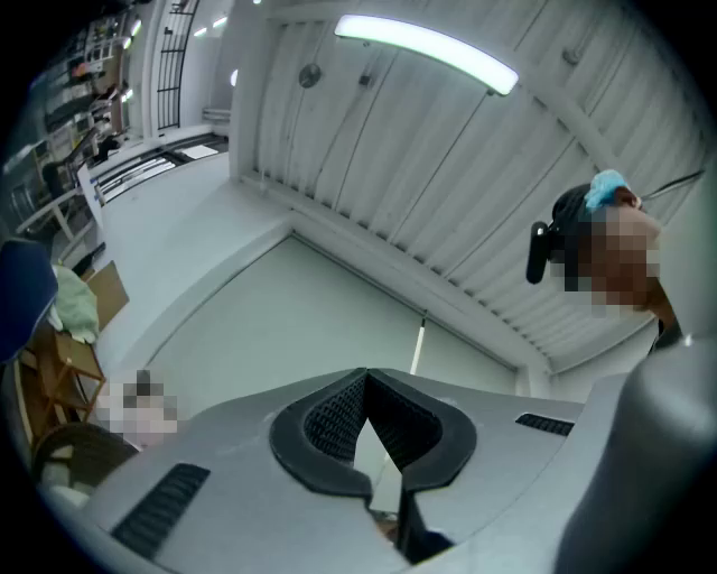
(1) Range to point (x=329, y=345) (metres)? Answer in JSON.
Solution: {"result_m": 1.22}
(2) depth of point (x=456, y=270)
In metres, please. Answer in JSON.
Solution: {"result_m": 1.63}
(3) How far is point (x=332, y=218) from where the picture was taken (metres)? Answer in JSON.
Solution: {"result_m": 1.68}
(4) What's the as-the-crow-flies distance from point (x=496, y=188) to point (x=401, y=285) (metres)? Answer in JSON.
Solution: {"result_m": 1.21}
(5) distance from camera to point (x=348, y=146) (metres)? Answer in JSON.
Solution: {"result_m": 1.25}
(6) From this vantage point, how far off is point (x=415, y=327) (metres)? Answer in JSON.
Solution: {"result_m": 1.60}
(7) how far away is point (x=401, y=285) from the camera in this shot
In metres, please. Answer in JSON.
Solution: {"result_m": 1.71}
